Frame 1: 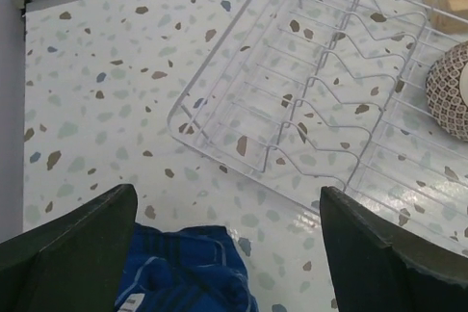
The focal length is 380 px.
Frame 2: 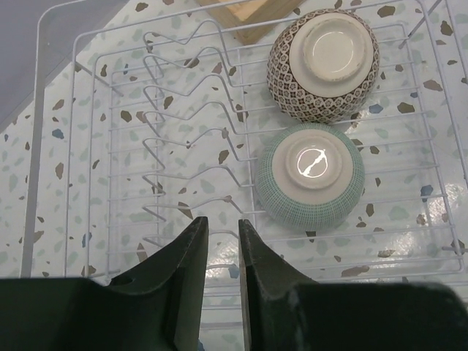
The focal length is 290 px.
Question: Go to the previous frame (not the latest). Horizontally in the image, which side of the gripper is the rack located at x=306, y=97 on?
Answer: right

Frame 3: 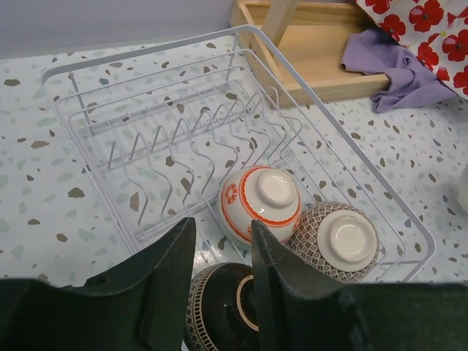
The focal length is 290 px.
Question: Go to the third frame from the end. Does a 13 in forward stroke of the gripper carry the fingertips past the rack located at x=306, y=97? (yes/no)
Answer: yes

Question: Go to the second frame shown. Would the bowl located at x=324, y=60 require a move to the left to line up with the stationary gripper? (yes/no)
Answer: yes

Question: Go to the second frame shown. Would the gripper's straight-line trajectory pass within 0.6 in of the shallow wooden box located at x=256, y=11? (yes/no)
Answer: no

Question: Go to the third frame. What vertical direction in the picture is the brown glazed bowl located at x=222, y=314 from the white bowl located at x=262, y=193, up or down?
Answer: down

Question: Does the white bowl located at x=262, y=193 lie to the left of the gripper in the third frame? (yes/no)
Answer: no

